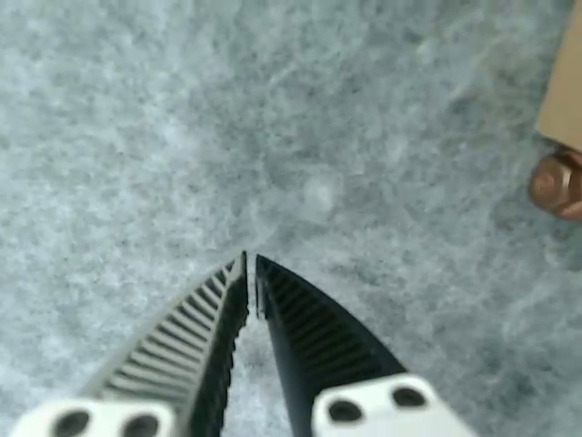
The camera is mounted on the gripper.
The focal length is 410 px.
* **closest to lens, the spot at 481,285 or the cardboard box at pixel 566,91:** the cardboard box at pixel 566,91
* **closest to lens, the grey carpet at pixel 182,137 or the spot at 102,404:** the spot at 102,404
* **closest to lens, the spot at 476,49 or the spot at 105,275:** the spot at 476,49
* **depth to the spot at 128,210:** 11.2 cm
* **distance camera to the spot at 68,305:** 12.6 cm
* **the spot at 270,157 depth from viewpoint:** 10.6 cm
* **the grey carpet at pixel 182,137 to the spot at 270,157 dist:** 2.3 cm
